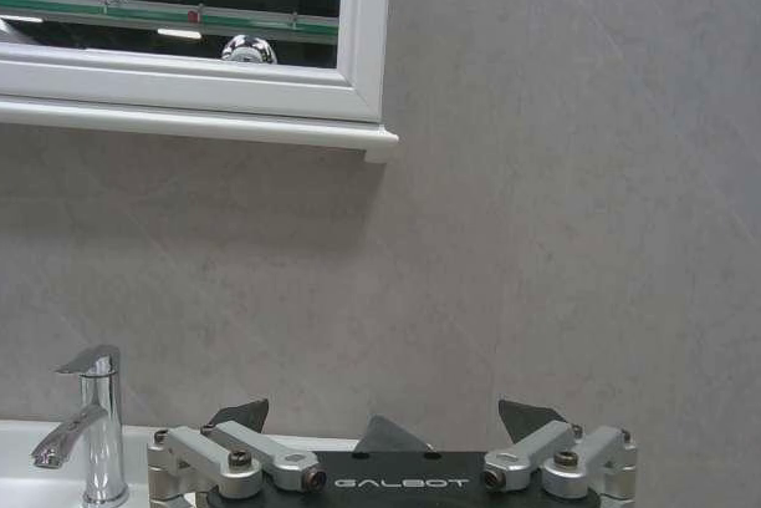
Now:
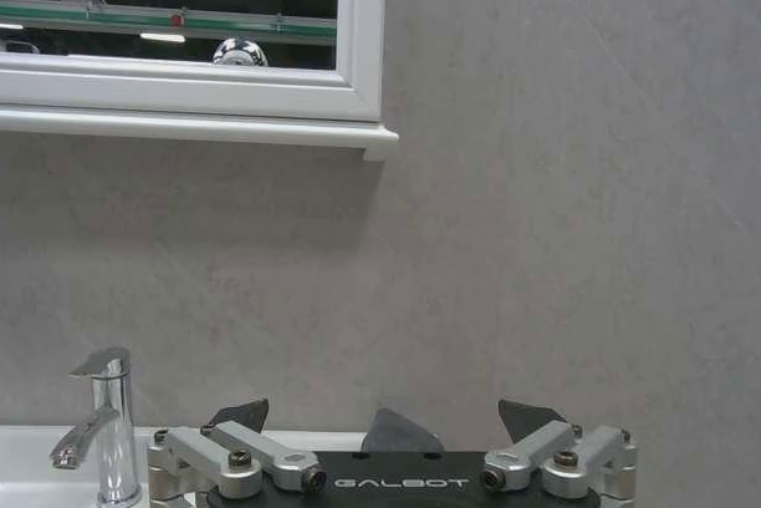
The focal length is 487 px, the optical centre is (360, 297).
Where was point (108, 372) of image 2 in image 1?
[96, 371]
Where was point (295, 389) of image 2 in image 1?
[288, 392]
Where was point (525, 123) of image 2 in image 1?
[531, 128]
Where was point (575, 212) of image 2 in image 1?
[580, 220]
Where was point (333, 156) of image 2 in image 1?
[334, 156]
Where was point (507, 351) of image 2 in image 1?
[507, 361]
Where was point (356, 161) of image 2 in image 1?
[356, 162]
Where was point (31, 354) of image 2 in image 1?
[23, 349]
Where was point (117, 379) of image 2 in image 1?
[106, 377]
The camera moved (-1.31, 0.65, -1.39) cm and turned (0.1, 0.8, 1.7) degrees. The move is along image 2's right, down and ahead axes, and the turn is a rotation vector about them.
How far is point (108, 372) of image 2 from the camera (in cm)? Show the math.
Match in image 1: (96, 371)
Lens distortion: small
Corrected for the turn = (96, 371) rotated by (-0.1, -0.8, -1.7) degrees = (89, 380)
Disparity in x = 89 - 108 = -19 px
Pixels from centre = 89 - 360 = -271 px
Depth = (focal length * move right - pixels from centre * move ahead) / disparity = (487 * (-1.31) - (-271) * (-1.39)) / (-19) = (-637.97 - 376.69) / (-19) = -1014.66 / (-19) = 53.4 cm
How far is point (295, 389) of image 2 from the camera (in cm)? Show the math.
Match in image 1: (288, 392)
Lens distortion: small
Corrected for the turn = (288, 392) rotated by (-0.1, -0.8, -1.7) degrees = (284, 395)
Disparity in x = 284 - 295 = -11 px
Pixels from centre = 284 - 360 = -76 px
Depth = (focal length * move right - pixels from centre * move ahead) / disparity = (487 * (-1.31) - (-76) * (-1.39)) / (-11) = (-637.97 - 105.64) / (-11) = -743.61 / (-11) = 67.6 cm
